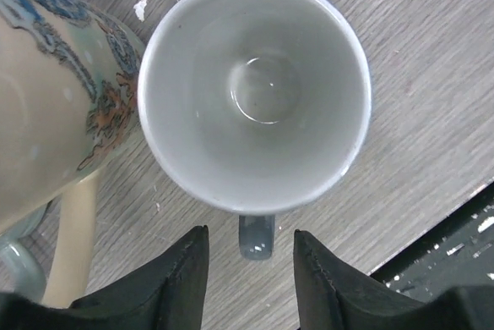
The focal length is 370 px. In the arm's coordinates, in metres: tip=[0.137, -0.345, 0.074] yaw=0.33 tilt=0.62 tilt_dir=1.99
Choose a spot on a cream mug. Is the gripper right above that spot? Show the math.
Cream mug: at (18, 61)
Going straight down, the gripper lands at: (249, 238)
Gap right in the picture ≈ -0.047 m
Gap up in the picture ≈ 0.064 m
Picture right, in the arm's axes = (cos(yaw), sin(yaw)) = (cos(0.33), sin(0.33)) = (0.946, 0.324)
Picture up, in the arm's axes = (-sin(yaw), cos(yaw)) = (-0.324, 0.946)
Move = gap right · picture right + gap up · picture up = -0.047 · (0.946, 0.324) + 0.064 · (-0.324, 0.946) = (-0.065, 0.045) m
New position = tip + move = (0.137, -0.345) + (-0.065, 0.045) = (0.072, -0.300) m
Distance to move = √((-0.065)² + 0.045²) = 0.079 m
Lined up (within 0.02 m)? 0.079 ≥ 0.02, so no
